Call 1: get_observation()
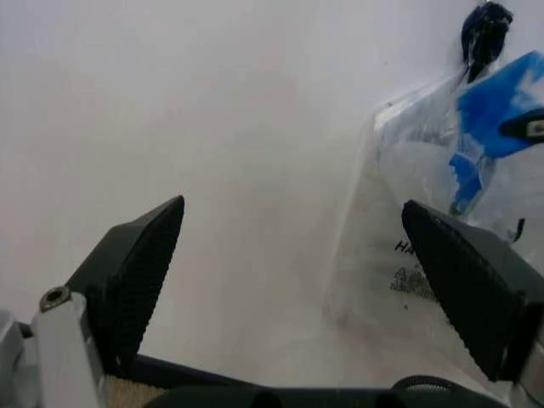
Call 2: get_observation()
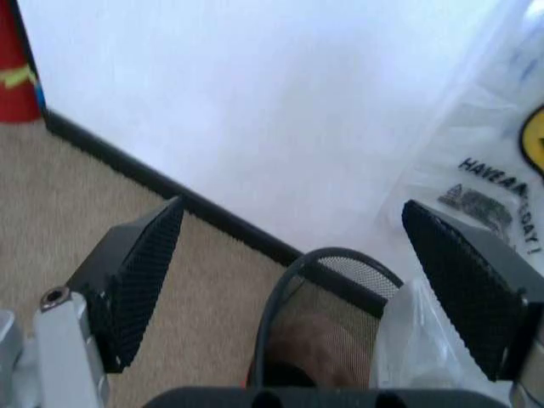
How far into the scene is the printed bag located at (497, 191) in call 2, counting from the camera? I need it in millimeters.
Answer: 396
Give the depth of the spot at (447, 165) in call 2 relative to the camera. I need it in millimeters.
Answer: 389
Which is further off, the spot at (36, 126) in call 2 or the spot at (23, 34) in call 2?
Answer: spot at (36, 126) in call 2
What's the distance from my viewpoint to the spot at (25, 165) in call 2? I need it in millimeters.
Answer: 554
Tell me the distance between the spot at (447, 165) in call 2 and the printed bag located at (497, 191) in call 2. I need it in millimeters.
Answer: 82
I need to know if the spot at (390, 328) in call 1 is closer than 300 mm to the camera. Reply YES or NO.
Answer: NO
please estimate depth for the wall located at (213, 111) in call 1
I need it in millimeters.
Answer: 445
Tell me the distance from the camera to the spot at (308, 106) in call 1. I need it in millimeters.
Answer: 440
